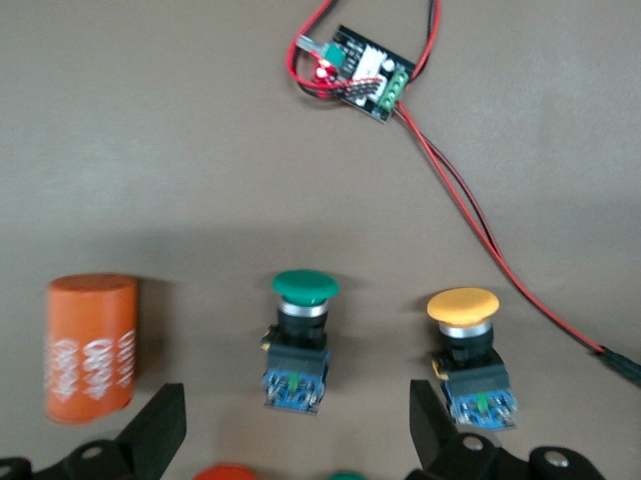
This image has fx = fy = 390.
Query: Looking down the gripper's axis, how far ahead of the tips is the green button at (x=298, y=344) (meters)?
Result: 0.058m.
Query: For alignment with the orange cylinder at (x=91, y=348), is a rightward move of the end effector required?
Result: No.
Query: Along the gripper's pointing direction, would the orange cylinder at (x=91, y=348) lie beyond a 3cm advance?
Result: Yes.
